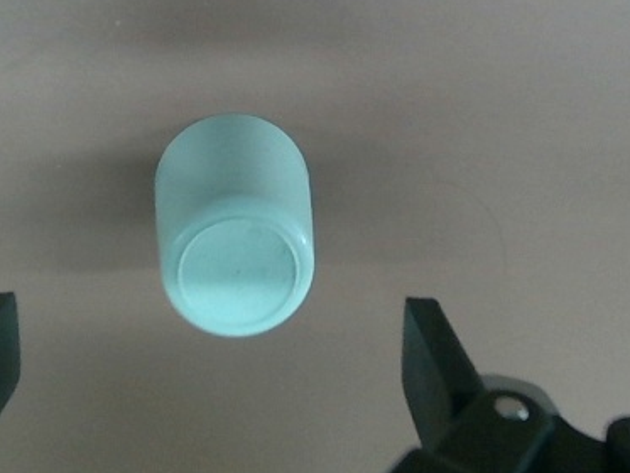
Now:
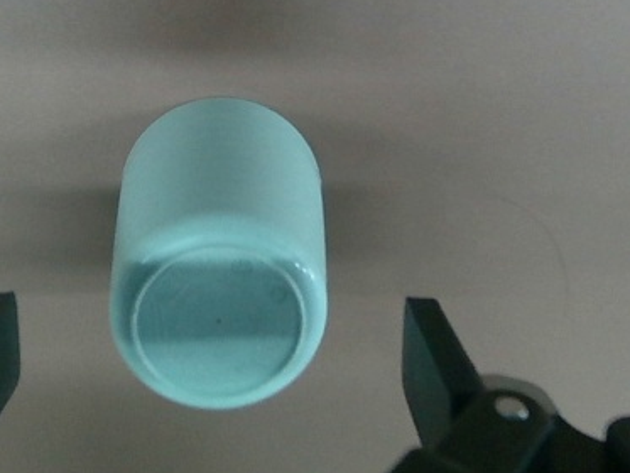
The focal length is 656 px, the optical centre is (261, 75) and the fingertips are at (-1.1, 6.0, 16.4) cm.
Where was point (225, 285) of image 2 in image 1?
[242, 246]
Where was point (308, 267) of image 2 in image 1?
[300, 234]
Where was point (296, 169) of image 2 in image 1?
[290, 167]
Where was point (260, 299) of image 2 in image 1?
[267, 255]
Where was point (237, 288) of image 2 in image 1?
[250, 247]
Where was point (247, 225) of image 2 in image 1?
[256, 205]
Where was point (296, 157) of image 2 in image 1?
[290, 159]
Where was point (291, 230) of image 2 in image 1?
[287, 209]
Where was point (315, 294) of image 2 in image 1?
[305, 253]
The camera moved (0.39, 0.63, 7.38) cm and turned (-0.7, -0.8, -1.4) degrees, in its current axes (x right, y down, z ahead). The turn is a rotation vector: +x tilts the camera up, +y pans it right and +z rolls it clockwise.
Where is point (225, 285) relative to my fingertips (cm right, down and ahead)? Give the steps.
In image 1: (242, 246)
Lens distortion: small
With the camera's turn undone = (242, 246) rotated by (0.7, 0.8, 1.4) degrees = (247, 237)
Shift in y = 237 − 285 = -48 px
Pixels from centre = 237 − 75 = 162 px
Depth = (focal length × move down − pixels from centre × move ahead) / shift = (656 × 0.63 − 162 × 7.38) / (-48) = (413.28 − 1195.56) / (-48) = -782.28 / (-48) = 16.3 cm
Right of the camera = (x − centre x) × depth / focal length = (225 − 261) × 16.3 / 656 = -0.9 cm
Down from the camera = (y − centre y) × depth / focal length = (285 − 75) × 16.3 / 656 = 5.2 cm
From the fingertips = (right, down, depth) − fingertips = (-0.9, 5.2, 16.3) − (-1.1, 6.0, 16.4) = (0.2, -0.8, -0.1) cm
Is that point where the fingertips would close? yes
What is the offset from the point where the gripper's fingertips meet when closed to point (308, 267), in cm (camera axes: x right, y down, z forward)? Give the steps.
In image 1: (300, 234)
Lens distortion: small
With the camera's turn undone = (300, 234) rotated by (0.7, 0.8, 1.4) degrees = (305, 227)
Shift in y = 227 − 267 = -40 px
Pixels from centre = 227 − 75 = 152 px
Depth = (focal length × move down − pixels from centre × move ahead) / shift = (656 × 0.63 − 152 × 7.38) / (-40) = (413.28 − 1121.76) / (-40) = -708.48 / (-40) = 17.7 cm
Right of the camera = (x − centre x) × depth / focal length = (308 − 261) × 17.7 / 656 = 1.3 cm
Down from the camera = (y − centre y) × depth / focal length = (267 − 75) × 17.7 / 656 = 5.2 cm
From the fingertips = (right, down, depth) − fingertips = (1.3, 5.2, 17.7) − (-1.1, 6.0, 16.4) = (2.4, -0.8, 1.3) cm
Is that point where the fingertips would close? maybe
